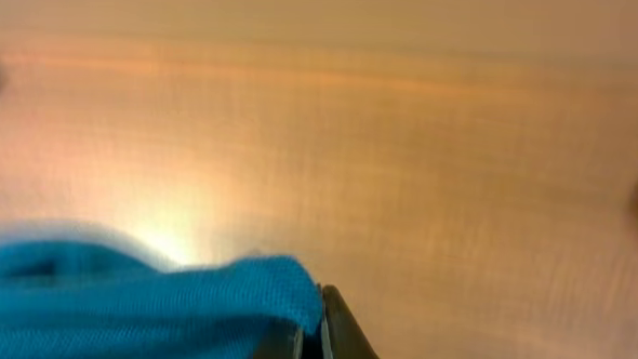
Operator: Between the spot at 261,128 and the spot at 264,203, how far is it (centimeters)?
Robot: approximately 7.3cm
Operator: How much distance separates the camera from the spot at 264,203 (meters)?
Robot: approximately 0.269m
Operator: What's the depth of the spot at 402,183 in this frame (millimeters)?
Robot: approximately 259mm
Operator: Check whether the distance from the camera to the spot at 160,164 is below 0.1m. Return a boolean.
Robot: false
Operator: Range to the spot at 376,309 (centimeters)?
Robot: approximately 22.0cm
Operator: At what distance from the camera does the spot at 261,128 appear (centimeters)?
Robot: approximately 30.4cm
